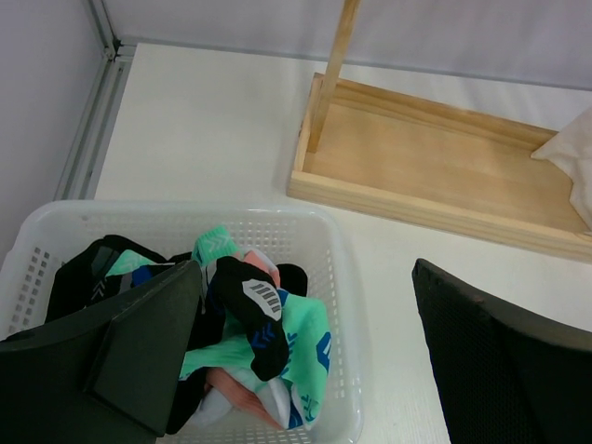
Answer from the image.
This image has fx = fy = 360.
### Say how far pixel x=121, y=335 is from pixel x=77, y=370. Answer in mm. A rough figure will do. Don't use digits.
sixteen millimetres

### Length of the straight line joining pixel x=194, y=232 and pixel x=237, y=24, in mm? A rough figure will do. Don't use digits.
four hundred sixty-nine millimetres

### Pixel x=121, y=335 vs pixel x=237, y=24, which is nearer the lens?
pixel x=121, y=335

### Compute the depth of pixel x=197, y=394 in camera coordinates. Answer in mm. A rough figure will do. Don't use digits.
three hundred seventy-six millimetres

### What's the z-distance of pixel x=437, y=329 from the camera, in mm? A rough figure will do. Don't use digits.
one hundred twenty-one millimetres

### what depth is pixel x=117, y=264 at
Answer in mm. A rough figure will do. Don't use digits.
four hundred thirteen millimetres

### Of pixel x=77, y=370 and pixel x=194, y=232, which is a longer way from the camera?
pixel x=194, y=232

